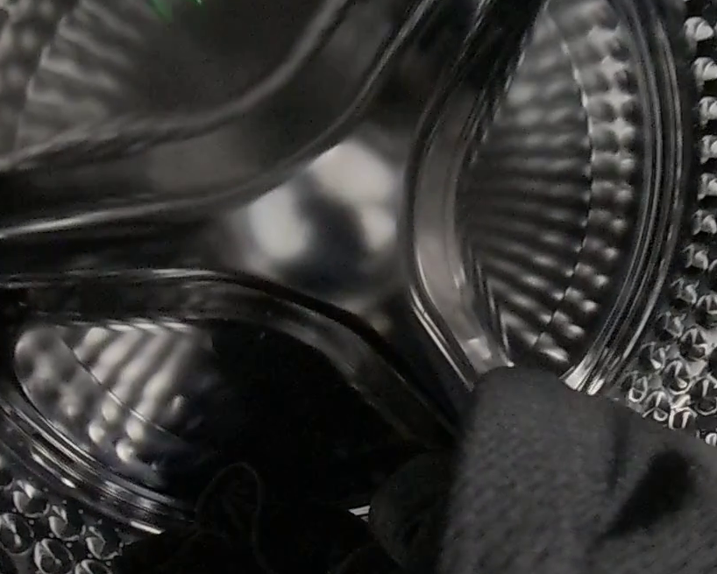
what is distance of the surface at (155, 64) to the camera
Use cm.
around 23 centimetres

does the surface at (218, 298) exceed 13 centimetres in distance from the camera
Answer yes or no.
yes

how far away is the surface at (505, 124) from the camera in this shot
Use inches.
around 10 inches

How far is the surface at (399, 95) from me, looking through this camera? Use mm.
around 223 millimetres

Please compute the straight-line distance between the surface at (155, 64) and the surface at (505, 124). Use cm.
around 19 centimetres

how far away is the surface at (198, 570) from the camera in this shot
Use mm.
around 221 millimetres

